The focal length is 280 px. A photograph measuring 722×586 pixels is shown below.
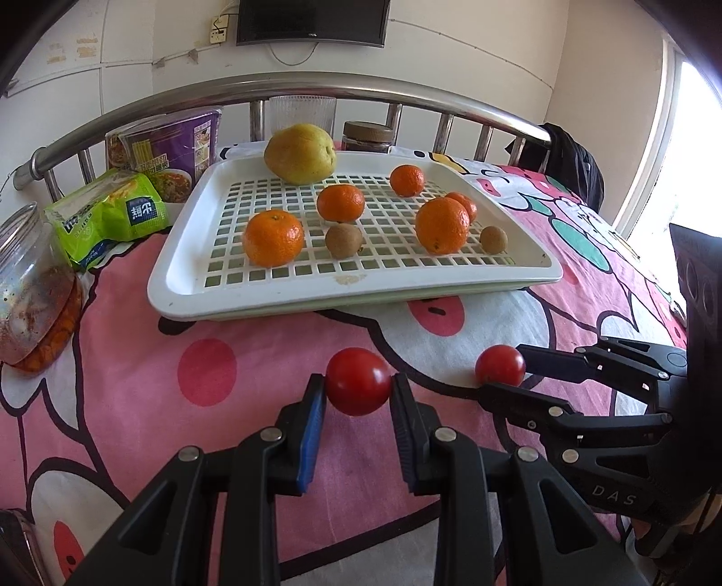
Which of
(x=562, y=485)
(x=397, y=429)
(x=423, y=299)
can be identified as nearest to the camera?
(x=562, y=485)

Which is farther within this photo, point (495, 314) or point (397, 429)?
point (495, 314)

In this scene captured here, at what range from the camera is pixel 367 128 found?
0.306 m

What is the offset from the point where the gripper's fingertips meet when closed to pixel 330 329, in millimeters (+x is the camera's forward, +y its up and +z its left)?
(37, 24, 16)

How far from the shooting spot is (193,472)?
5.7cm

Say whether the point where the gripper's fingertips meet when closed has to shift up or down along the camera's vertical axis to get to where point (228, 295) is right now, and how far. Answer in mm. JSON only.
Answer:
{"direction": "up", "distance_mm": 42}

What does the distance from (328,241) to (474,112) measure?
0.598 meters

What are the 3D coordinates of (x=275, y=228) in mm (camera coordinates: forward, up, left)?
(161, 51, 50)

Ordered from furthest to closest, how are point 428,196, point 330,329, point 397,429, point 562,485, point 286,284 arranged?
1. point 428,196
2. point 330,329
3. point 286,284
4. point 397,429
5. point 562,485

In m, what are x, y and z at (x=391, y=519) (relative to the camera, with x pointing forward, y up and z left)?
(0.097, -0.093, -0.015)

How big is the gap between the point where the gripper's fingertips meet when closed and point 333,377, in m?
0.024

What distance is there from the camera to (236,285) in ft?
0.550

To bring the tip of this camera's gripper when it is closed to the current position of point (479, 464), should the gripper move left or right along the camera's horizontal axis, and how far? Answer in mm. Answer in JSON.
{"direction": "right", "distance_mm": 34}

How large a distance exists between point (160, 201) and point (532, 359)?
32.8 centimetres

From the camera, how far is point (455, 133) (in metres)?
1.464

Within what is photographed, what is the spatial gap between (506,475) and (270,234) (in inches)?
6.55

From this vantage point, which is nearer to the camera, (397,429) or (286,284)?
(397,429)

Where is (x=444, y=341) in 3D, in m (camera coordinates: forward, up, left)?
(0.172, -0.019, -0.056)

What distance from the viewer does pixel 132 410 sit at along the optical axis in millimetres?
107

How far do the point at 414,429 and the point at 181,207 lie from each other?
0.924 feet

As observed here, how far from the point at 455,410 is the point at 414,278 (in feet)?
0.251

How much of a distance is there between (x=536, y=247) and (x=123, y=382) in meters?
0.337

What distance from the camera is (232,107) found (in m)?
1.065

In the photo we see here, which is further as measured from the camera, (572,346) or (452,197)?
(452,197)

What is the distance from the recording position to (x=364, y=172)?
322 mm

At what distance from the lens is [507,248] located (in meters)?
0.244

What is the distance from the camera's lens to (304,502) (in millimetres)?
99
